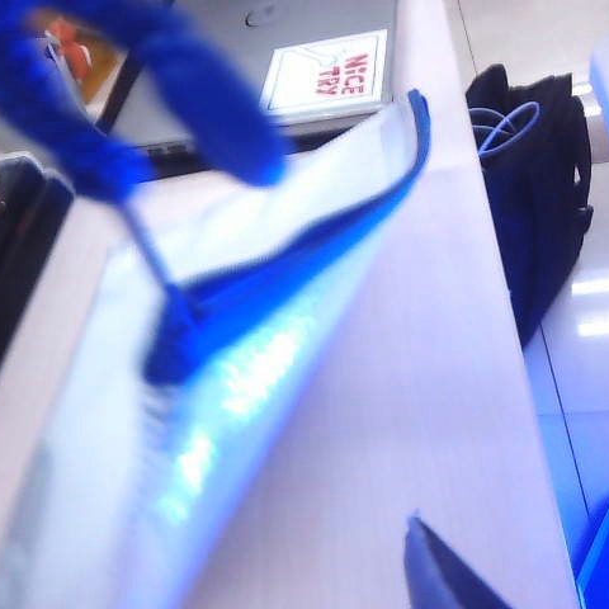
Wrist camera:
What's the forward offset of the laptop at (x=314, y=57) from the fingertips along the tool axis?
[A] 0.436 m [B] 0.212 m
[A] 0.436 m
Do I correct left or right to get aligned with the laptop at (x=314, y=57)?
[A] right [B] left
[A] right
